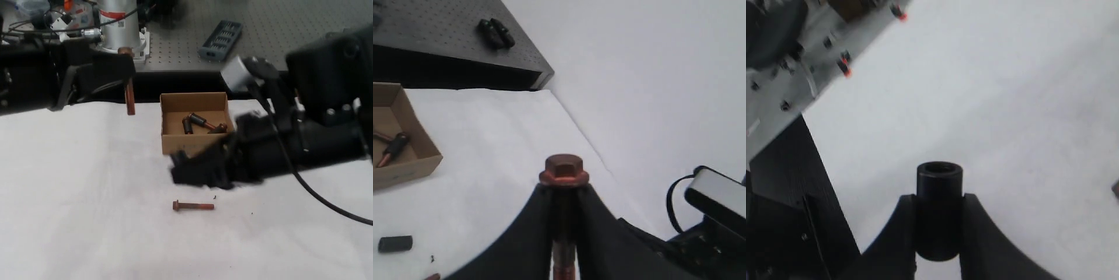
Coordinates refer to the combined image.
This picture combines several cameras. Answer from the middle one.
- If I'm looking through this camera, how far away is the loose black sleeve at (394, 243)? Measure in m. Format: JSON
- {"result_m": 0.343}
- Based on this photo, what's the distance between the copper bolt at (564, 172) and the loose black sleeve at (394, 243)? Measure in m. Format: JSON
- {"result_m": 0.331}
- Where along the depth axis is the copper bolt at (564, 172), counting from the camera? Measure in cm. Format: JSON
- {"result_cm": 10.5}
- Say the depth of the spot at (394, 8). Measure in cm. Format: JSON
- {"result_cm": 56.5}
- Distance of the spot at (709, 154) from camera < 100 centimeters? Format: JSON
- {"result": true}
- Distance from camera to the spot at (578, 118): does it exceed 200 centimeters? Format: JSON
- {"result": false}
